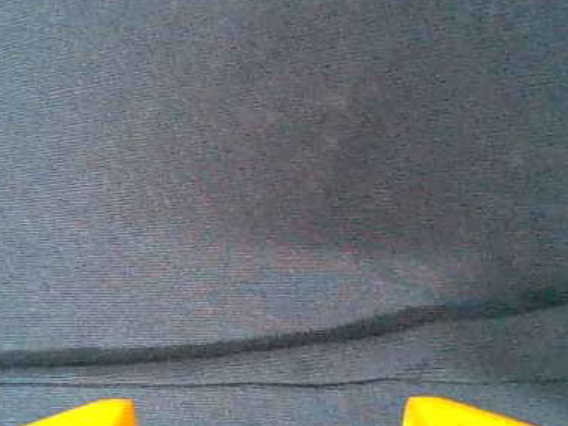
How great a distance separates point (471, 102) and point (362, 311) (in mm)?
45

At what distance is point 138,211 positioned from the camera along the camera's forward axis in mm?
129

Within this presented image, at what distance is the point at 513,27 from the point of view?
0.098 metres

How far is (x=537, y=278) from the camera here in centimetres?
10.7

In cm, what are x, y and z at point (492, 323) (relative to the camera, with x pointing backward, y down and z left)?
(-11.1, 2.1, -3.9)

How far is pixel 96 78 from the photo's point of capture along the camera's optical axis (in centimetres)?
12.4

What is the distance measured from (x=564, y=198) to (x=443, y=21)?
0.120ft

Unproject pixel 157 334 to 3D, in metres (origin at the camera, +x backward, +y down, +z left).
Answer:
(-0.136, 0.028, 0.029)

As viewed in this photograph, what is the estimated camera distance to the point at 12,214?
0.461 ft

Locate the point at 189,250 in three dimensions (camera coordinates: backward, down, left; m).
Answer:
(-0.127, 0.008, 0.021)

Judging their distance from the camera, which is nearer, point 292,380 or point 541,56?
point 541,56

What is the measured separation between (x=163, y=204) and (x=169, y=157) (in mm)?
10

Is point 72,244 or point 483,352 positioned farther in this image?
point 72,244

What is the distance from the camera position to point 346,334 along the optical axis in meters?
0.121

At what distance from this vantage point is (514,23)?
0.097 meters

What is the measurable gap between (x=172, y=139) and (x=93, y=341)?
2.22 inches

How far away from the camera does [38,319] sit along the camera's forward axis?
0.146m

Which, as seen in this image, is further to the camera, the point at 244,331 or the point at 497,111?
the point at 244,331

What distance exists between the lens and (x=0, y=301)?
0.149 m
